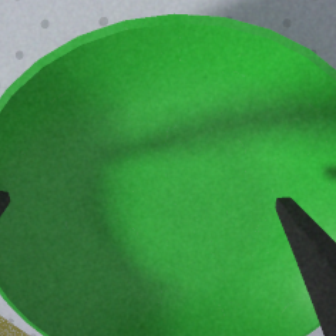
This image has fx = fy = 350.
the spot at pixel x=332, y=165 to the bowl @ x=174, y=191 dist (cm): 7.2
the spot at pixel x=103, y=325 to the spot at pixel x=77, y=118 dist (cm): 11.2
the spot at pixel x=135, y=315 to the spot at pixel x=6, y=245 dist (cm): 7.9
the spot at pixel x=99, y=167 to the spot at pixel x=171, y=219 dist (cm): 4.3
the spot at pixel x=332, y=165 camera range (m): 0.139
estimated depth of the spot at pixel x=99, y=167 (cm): 15.5
